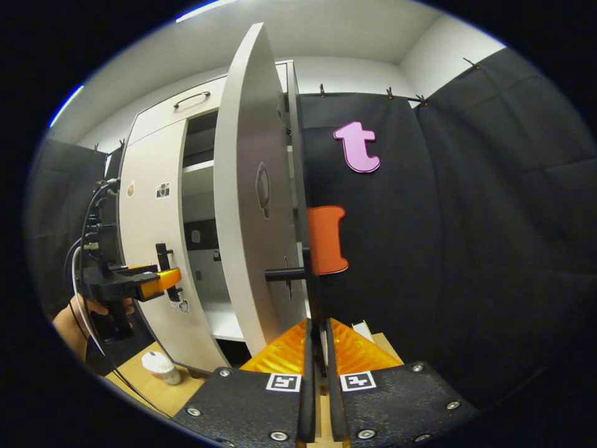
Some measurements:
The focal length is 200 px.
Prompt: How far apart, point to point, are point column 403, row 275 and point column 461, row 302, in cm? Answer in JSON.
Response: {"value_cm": 21.8}

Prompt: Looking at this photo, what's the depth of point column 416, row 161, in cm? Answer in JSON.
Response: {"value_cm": 47.6}

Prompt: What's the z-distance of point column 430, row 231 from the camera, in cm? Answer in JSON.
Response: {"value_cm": 46.1}

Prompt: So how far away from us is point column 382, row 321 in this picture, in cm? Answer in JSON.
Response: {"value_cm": 45.7}

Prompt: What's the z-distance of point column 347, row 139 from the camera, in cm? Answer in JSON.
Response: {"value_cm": 48.5}

